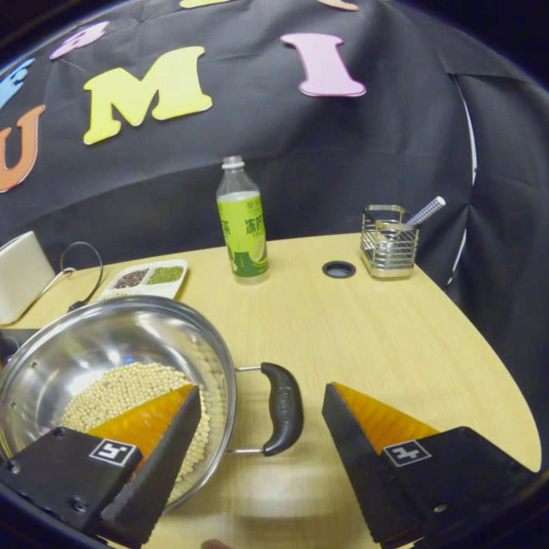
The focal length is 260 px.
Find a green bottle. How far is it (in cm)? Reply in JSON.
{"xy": [238, 197], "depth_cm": 32.3}
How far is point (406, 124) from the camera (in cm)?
44.1
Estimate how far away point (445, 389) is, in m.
0.19
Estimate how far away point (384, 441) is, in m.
0.08
